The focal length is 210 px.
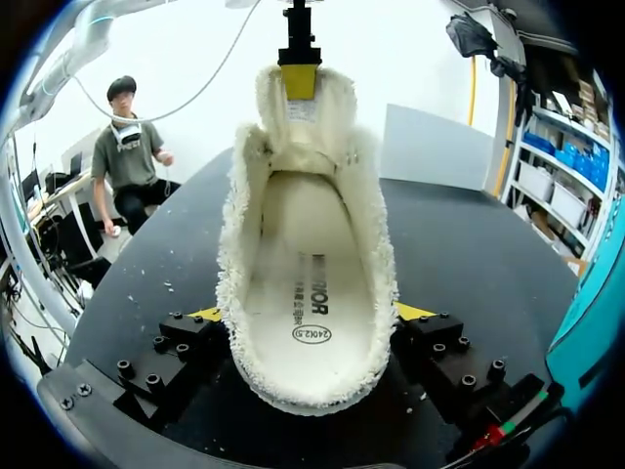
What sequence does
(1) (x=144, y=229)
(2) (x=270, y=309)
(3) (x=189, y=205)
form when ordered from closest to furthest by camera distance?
(2) (x=270, y=309)
(1) (x=144, y=229)
(3) (x=189, y=205)

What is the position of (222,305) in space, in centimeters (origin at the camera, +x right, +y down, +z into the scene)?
(-3.6, 2.9, 7.2)

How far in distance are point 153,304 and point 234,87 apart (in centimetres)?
157.0

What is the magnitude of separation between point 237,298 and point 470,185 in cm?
49.7

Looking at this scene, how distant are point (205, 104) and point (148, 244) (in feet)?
5.005

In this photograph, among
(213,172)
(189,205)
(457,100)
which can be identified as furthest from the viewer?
(457,100)

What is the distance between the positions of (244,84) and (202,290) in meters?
1.549

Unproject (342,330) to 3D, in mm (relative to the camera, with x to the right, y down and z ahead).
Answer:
(13, 44, 84)

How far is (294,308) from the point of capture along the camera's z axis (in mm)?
97

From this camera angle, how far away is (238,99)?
1203 millimetres

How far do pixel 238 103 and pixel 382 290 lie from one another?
1.594 metres

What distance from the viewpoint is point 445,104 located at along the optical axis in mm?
1264

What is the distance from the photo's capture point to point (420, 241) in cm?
19.2

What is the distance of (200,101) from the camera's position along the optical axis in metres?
1.151

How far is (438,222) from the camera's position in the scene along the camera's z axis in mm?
228

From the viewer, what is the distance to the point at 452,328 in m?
0.061

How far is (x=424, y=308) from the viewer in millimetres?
124

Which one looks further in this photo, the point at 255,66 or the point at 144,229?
the point at 255,66

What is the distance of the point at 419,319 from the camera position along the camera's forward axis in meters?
0.074

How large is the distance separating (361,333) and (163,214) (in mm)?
278

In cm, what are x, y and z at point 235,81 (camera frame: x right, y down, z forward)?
(-55.7, -108.0, 112.1)

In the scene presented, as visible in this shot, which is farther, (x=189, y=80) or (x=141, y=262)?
(x=189, y=80)

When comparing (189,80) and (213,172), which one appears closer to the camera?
(213,172)
